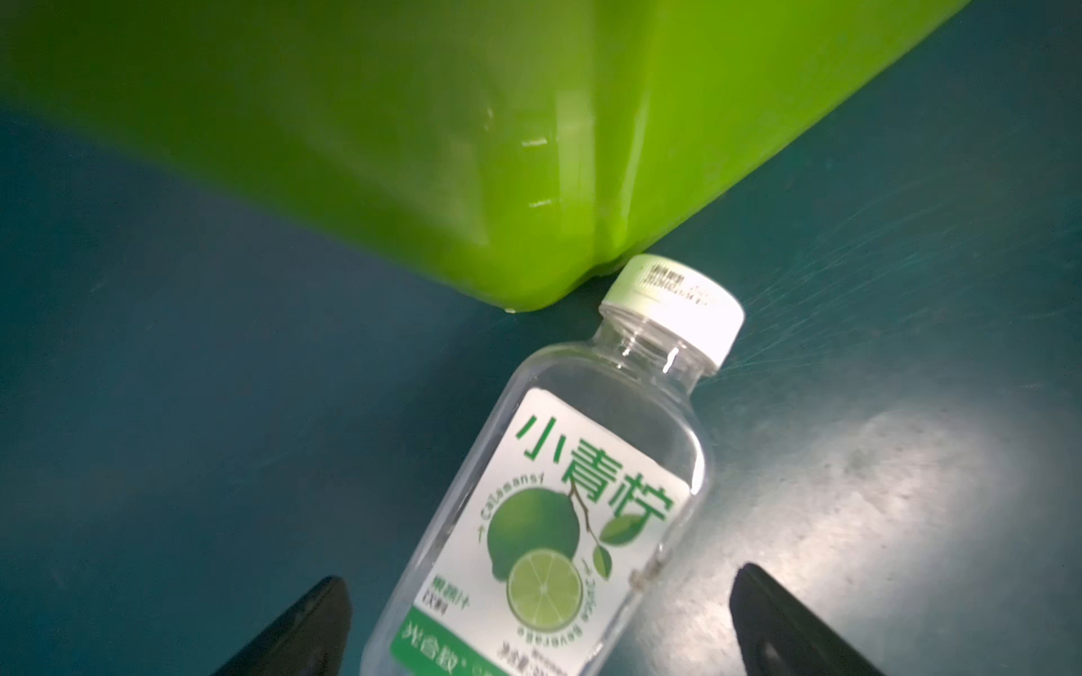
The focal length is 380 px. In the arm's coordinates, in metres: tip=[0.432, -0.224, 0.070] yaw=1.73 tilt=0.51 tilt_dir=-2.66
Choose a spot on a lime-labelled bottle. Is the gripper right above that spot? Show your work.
Lime-labelled bottle: at (580, 487)
Where the gripper would land: (540, 557)
Gap right in the picture ≈ 0.011 m
Gap up in the picture ≈ 0.019 m
Picture right, in the arm's axes = (cos(yaw), sin(yaw)) = (cos(1.73), sin(1.73)) = (-0.159, 0.987)
Picture up, in the arm's axes = (-sin(yaw), cos(yaw)) = (-0.987, -0.159)
Move = gap right · picture right + gap up · picture up = 0.011 · (-0.159, 0.987) + 0.019 · (-0.987, -0.159) = (-0.021, 0.008) m
Goal = tip + move = (0.432, -0.224) + (-0.021, 0.008) = (0.411, -0.216) m
Distance to move = √((-0.021)² + 0.008²) = 0.022 m
Lined up (within 0.02 m)? 0.022 ≥ 0.02, so no
